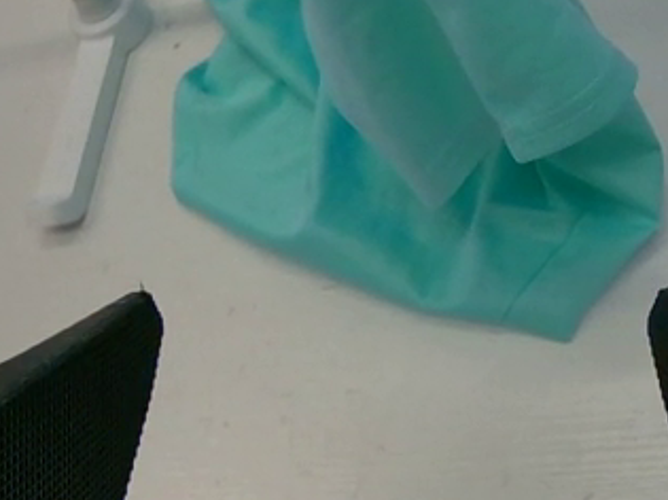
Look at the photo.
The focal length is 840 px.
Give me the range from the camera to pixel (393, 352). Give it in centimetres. Estimated at 45.6 centimetres.
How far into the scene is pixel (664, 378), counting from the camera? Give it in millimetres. That's 146 millimetres.
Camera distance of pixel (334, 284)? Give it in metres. Roughly 0.488 metres from the viewpoint.
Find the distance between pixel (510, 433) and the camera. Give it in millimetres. The camera is 413 millimetres from pixel (510, 433).
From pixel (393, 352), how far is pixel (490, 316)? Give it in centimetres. It's about 5.8 centimetres.
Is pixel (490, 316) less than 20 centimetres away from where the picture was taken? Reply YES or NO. NO
